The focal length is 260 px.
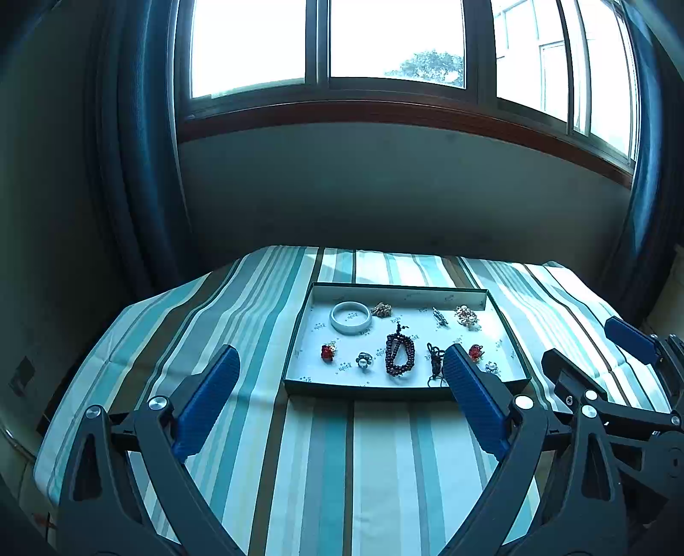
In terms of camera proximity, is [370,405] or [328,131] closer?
[370,405]

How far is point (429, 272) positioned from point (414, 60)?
0.772 meters

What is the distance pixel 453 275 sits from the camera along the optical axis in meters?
0.582

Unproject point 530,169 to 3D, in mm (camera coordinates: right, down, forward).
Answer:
(678, -386, 712)

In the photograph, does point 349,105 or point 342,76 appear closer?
point 349,105

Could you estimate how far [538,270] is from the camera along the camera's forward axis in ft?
1.978

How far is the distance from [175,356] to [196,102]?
36.16 inches

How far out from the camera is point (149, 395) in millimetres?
279

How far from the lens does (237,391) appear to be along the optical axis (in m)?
0.308

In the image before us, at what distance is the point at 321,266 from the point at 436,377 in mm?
376

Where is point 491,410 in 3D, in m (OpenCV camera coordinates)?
(0.050, 0.045, 0.069)

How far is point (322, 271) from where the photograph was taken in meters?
0.600

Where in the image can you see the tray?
[402, 387]

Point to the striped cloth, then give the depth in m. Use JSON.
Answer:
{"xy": [385, 462], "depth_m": 0.234}

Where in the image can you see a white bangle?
[351,317]

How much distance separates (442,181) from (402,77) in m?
0.418

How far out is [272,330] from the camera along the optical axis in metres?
0.413

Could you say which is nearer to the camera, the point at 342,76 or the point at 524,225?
the point at 342,76

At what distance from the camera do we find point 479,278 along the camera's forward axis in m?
0.572

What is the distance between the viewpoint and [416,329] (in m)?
0.413
